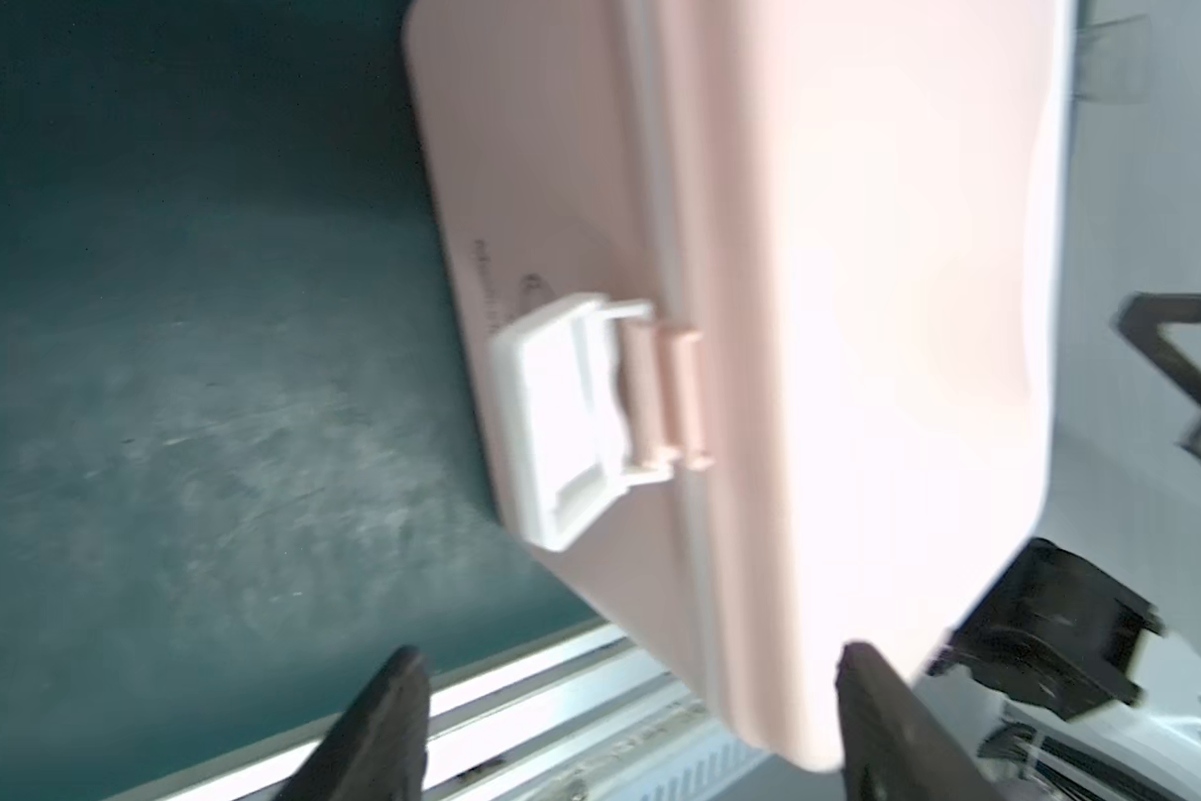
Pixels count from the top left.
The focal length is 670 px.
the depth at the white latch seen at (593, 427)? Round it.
Estimated at 14 cm.
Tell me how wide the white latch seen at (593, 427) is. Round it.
Best guess: 4 cm.
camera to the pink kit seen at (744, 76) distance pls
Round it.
12 cm.
